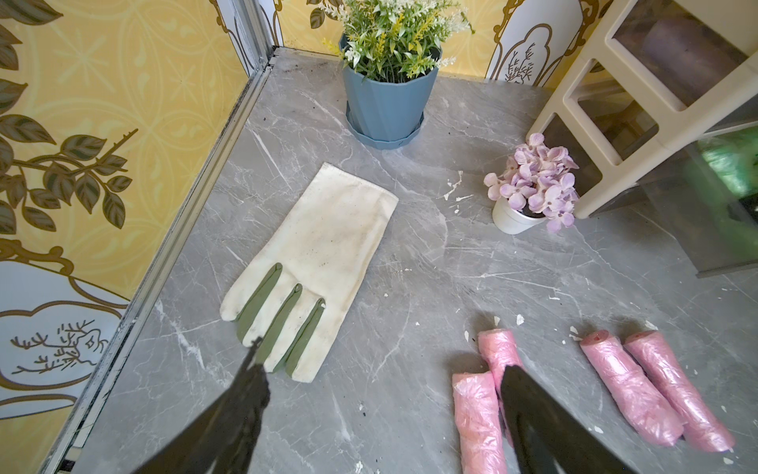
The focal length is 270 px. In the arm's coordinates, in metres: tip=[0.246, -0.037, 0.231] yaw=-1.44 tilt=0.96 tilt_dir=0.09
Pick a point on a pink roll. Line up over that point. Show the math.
Pink roll: at (646, 409)
Spot straight below the gripper: (369, 380)
Error right in the picture: about 0.281 m
Error up in the picture: about -0.025 m
Picture right, in the arm's axes = (cos(yaw), sin(yaw)) = (cos(-1.44), sin(-1.44)) = (0.130, -0.991)
Picture up, in the arm's axes = (-sin(yaw), cos(yaw)) = (0.991, 0.130)
Move = error right * picture right + error up * picture up = 0.281 * (0.130, -0.991) + (-0.025) * (0.991, 0.130) = (0.012, -0.282) m
Target = tip + move = (0.246, -0.037) + (0.012, -0.282) = (0.258, -0.319) m
Length of the move = sqrt(0.012^2 + (-0.282)^2) = 0.282 m
Lined up before moving (within 0.02 m)? 0.282 >= 0.02, so no
